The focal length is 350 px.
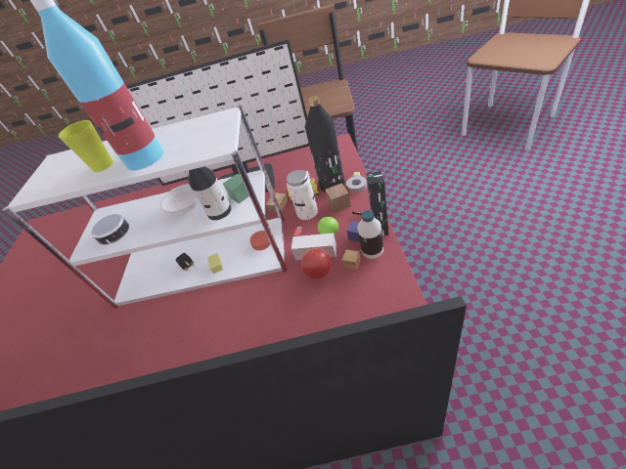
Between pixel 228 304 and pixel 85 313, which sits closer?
pixel 228 304

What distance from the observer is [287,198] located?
47.23 inches

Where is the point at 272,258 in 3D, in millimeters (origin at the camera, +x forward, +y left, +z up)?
(1016, 117, -69)

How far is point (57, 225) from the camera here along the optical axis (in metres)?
1.401

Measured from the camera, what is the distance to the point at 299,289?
36.90 inches

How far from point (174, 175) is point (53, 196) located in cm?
51.9

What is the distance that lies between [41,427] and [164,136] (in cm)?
64.3

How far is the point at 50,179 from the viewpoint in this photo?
807 millimetres

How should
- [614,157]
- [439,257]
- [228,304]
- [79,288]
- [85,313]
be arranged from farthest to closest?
1. [614,157]
2. [439,257]
3. [79,288]
4. [85,313]
5. [228,304]

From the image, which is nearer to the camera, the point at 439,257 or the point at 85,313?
the point at 85,313

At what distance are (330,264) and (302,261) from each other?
0.072 meters

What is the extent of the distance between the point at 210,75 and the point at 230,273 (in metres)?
0.581

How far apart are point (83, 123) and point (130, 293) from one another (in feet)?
1.644

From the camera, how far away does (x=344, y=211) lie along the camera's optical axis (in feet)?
3.635

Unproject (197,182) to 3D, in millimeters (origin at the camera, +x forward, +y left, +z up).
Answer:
(802, 263, 119)

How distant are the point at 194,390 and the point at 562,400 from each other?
118.5 cm

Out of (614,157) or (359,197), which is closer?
(359,197)

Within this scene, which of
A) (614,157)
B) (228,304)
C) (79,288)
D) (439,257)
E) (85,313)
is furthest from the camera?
(614,157)

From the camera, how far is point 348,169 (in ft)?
4.108

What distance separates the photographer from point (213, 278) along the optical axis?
1.009 metres

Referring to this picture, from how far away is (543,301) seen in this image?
1.401 meters

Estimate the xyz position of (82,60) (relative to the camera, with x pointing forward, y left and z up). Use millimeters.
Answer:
(598, 391, 296)

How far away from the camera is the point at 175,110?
1091mm
